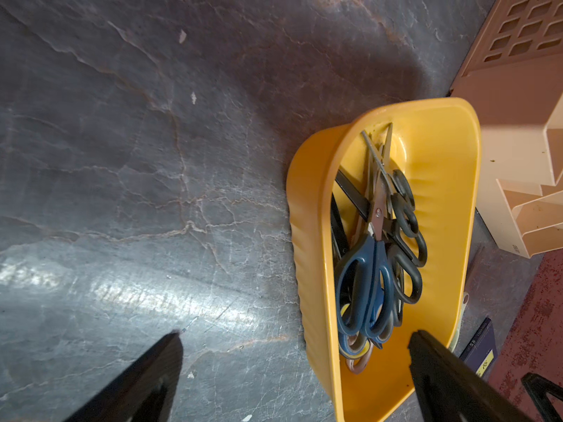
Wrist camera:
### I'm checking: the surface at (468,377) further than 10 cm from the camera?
No

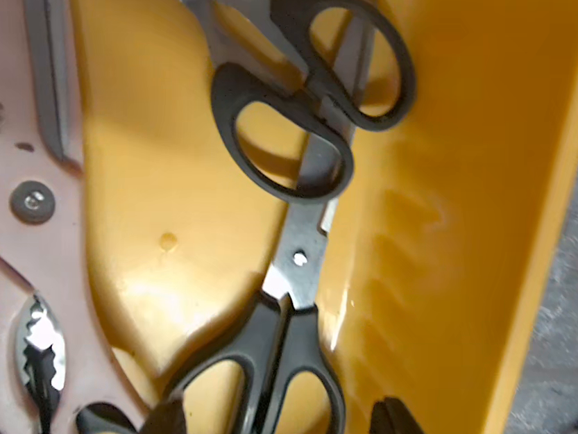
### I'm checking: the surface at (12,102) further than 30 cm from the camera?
No

